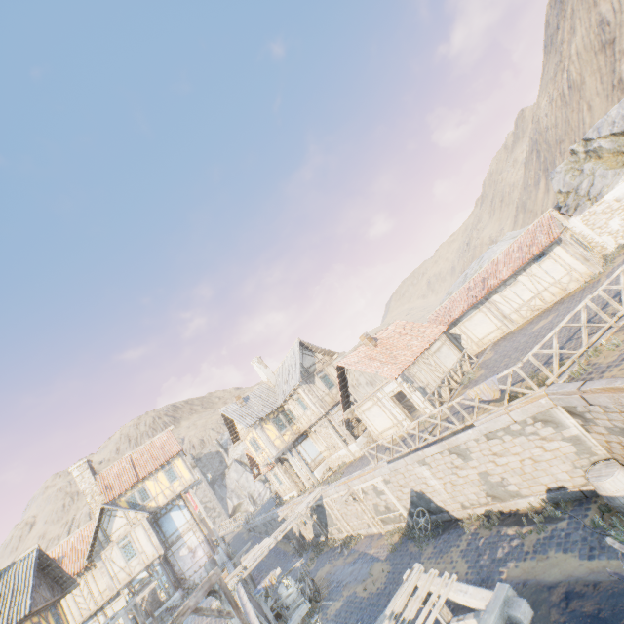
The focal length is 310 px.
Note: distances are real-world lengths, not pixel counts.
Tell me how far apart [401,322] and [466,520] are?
13959 millimetres

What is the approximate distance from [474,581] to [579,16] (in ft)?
246

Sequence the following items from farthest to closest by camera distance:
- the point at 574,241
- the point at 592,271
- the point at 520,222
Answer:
the point at 520,222 > the point at 574,241 > the point at 592,271

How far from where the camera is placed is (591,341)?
10.2 meters

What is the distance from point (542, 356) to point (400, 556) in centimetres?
1141

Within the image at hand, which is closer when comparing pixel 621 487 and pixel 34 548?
pixel 621 487

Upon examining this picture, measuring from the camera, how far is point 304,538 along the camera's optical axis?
26797 millimetres

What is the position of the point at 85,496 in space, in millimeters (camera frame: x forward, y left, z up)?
(27547, 20015, -16313)

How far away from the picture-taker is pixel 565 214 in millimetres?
22031

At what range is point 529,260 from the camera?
19688 mm

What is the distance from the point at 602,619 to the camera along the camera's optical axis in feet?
23.0

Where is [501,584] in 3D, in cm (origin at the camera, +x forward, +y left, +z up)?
(555, -337, -485)

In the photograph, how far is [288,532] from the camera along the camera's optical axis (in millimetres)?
28938

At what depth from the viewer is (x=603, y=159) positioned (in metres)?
22.5

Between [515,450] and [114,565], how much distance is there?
30.0 m

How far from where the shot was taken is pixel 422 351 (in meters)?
19.6

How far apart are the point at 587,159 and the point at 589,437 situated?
25.2 m

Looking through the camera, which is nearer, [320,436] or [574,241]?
[574,241]

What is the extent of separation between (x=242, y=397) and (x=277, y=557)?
14.8 meters

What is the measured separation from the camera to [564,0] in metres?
58.2

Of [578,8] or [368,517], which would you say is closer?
[368,517]

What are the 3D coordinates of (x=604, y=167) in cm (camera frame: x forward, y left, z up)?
(2148, -2011, 997)

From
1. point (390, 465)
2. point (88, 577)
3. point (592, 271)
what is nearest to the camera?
point (390, 465)
